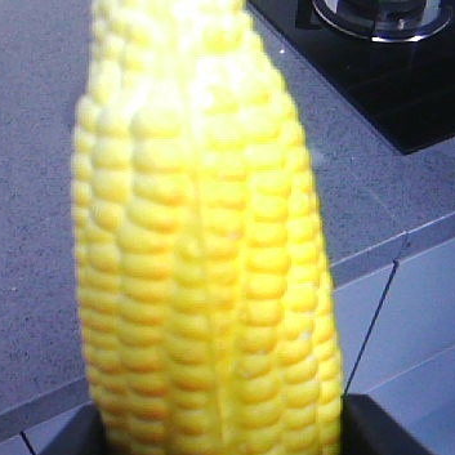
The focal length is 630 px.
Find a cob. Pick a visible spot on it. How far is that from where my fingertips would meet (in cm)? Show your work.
Where the fingertips would meet: pixel (225, 440), depth: about 12.0 cm
Cob: pixel (205, 309), depth: about 8.7 cm
Forward = object depth - fingertip depth = 8.7 - 12.0 = -3.3 cm
Right of the fingertips: about -0.3 cm
Down from the fingertips: about -2.6 cm
Distance = sqrt(forward^2 + right^2 + down^2) = sqrt((-3.3)^2 + (-0.3)^2 + (-2.6)^2) = 4.2 cm
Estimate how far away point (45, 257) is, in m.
0.54
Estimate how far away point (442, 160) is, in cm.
62.8
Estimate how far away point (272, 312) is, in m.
0.09
